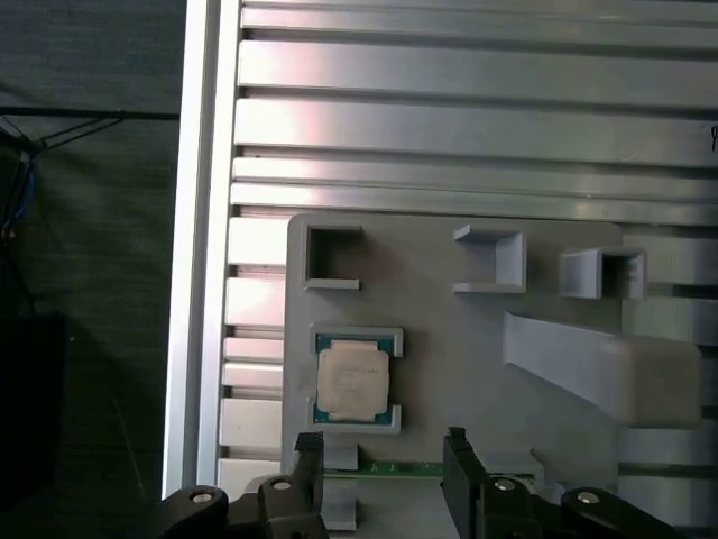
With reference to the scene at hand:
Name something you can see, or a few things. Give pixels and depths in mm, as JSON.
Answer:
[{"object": "cpu", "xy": [353, 381], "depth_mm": 271}, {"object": "green memory stick", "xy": [404, 467], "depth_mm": 274}, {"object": "slatted aluminium table", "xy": [449, 125], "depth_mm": 296}, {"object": "grey tray", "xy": [471, 359], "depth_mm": 286}]

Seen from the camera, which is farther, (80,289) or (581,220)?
(80,289)

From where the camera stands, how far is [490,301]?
28.7 cm

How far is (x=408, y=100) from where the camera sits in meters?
0.30

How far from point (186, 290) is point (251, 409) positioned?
8.9 cm

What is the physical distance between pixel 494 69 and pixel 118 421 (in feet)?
3.97

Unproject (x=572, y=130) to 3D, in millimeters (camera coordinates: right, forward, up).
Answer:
(144, 296, 96)

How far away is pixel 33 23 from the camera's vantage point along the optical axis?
3.860 ft

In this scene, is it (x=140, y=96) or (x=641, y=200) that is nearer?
(x=641, y=200)

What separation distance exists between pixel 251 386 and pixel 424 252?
5.66 inches

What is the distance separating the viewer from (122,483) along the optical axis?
112.9 centimetres

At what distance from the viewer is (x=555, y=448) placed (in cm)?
28.5

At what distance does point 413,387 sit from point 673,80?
0.881 feet

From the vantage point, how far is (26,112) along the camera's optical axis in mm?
925

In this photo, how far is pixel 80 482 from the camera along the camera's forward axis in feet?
3.70

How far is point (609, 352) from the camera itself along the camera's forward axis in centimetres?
15.5

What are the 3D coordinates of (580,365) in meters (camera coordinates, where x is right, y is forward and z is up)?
(0.097, 0.192, -0.040)
